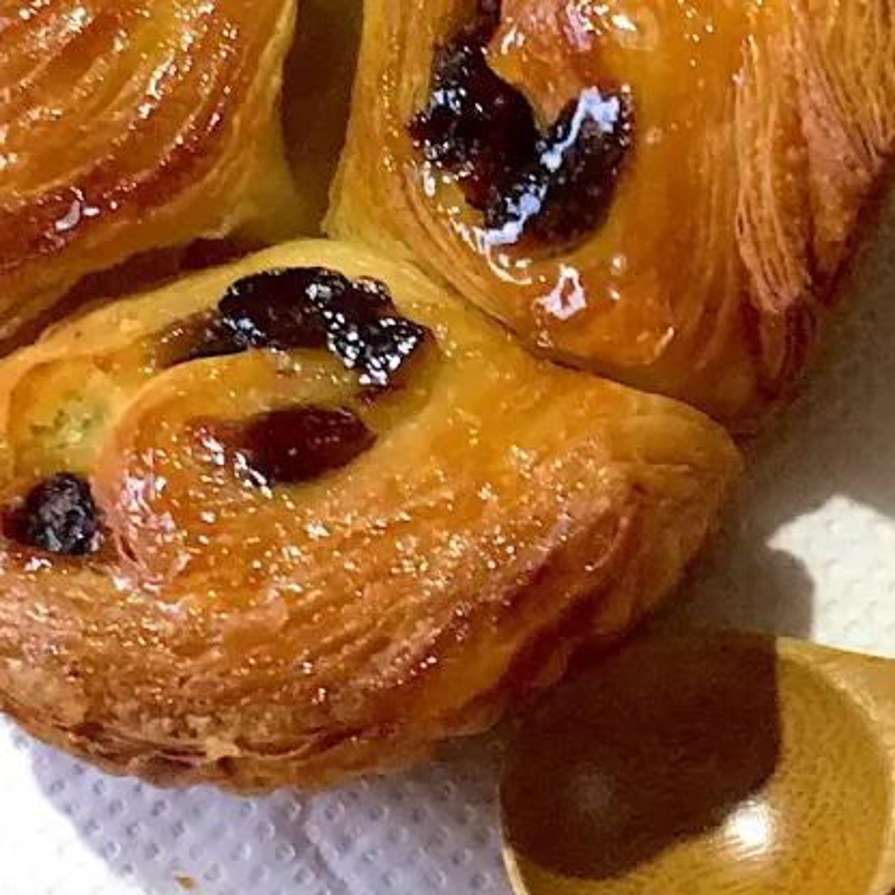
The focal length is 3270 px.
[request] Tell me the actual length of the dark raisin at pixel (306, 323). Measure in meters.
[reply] 0.022 m
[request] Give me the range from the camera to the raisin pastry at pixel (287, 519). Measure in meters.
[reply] 0.275 m
